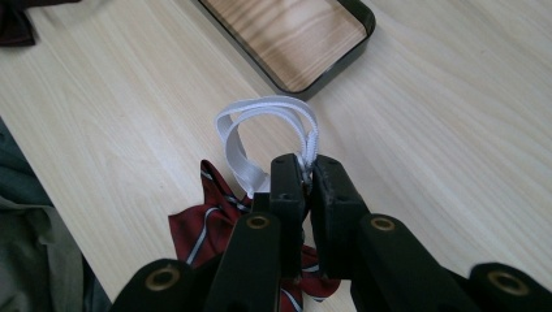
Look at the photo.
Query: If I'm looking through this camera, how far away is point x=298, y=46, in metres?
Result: Around 0.250 metres.
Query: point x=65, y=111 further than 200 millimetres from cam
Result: yes
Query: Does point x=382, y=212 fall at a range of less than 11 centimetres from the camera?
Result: no
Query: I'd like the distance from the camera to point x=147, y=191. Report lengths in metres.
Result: Estimated at 0.256 metres.
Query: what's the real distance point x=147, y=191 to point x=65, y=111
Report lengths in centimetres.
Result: About 12.3 centimetres.
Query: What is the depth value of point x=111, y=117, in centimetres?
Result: I'd estimate 27.2 centimetres.
